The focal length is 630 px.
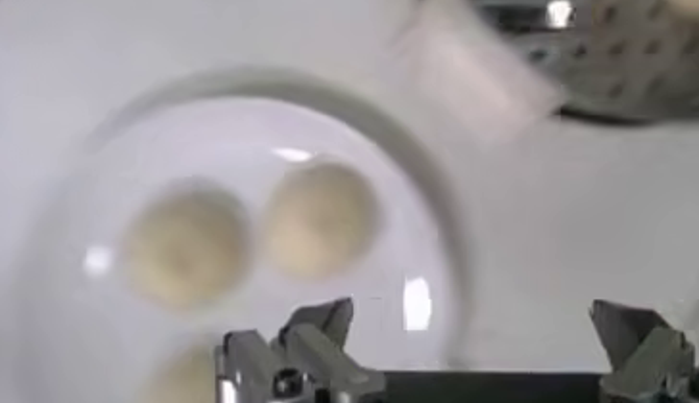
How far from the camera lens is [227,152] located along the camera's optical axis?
1.528ft

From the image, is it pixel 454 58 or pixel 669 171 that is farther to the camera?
pixel 669 171

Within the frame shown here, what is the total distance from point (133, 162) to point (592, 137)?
1.149 feet

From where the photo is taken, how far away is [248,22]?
1.551ft

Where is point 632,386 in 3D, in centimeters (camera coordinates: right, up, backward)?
(6.8, -4.5, -14.5)

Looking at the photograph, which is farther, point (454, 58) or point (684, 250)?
point (684, 250)

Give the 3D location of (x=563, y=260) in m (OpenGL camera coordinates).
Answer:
(0.174, -0.048, -0.495)

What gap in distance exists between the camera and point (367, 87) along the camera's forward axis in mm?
478

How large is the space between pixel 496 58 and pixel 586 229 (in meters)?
0.219

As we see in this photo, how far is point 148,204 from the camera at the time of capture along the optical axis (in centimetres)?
47.3

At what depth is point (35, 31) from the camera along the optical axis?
0.470 metres

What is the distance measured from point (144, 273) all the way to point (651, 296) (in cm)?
39.8

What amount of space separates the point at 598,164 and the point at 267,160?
26.0 centimetres

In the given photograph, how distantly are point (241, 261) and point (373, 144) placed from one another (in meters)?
0.130

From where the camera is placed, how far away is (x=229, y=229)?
0.480 meters

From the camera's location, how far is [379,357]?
1.620 ft

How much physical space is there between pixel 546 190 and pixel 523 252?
0.053 m

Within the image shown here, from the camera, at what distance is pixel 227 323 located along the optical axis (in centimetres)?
48.6

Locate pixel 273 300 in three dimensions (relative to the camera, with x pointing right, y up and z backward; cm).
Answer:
(-5.4, -7.3, -48.6)

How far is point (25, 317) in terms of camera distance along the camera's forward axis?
48.6 centimetres

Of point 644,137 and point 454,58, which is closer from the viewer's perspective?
point 454,58
